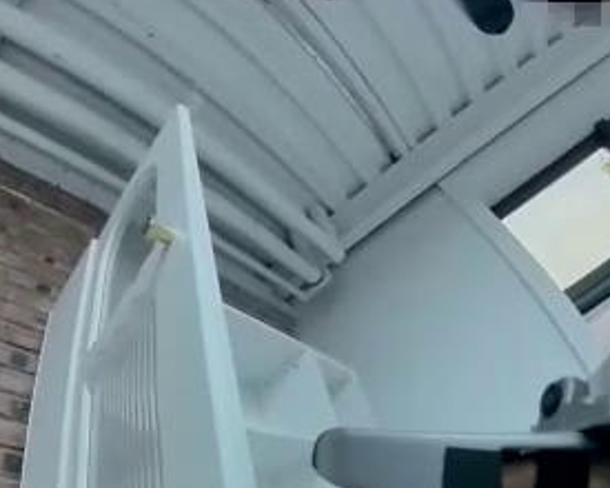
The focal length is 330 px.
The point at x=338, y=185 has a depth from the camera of 1.97m.
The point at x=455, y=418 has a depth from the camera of 1.18m.
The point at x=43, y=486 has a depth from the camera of 0.26m.
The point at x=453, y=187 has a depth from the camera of 1.81m.
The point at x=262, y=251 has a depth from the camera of 1.61m.
